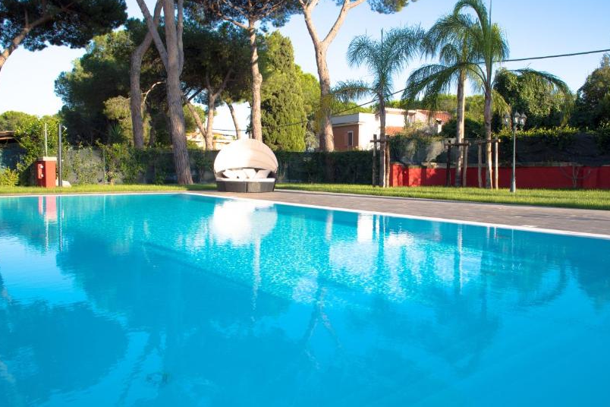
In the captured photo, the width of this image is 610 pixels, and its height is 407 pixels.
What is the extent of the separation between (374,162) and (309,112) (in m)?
20.7

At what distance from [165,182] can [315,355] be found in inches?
883

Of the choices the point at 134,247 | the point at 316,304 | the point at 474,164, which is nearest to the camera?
the point at 316,304

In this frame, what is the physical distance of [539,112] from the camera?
26.0 meters

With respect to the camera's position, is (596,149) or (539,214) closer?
(539,214)

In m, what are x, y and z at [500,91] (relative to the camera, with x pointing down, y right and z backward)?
(-5.81, 10.14, -27.09)

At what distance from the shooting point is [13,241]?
757 centimetres

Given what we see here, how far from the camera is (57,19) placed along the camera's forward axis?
76.8 ft

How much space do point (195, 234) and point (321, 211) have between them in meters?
4.24

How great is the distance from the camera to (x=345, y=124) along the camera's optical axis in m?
39.4

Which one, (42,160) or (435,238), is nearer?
(435,238)

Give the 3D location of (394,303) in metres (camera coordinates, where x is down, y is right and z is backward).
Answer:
(0.78, 0.70, -4.13)

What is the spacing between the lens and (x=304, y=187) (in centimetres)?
2080

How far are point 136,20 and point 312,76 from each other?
31.5m

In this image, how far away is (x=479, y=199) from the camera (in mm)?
13671

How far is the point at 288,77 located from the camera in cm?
3748

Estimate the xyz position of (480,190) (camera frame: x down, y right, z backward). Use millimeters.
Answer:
(-440, 5814, -17351)

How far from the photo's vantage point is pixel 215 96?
94.4 feet

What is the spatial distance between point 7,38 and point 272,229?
69.1 ft

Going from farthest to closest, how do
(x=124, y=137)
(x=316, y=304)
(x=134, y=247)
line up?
1. (x=124, y=137)
2. (x=134, y=247)
3. (x=316, y=304)

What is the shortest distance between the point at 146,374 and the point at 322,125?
68.9 ft

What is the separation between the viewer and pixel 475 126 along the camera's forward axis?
2721 cm

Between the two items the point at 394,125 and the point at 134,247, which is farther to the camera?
the point at 394,125
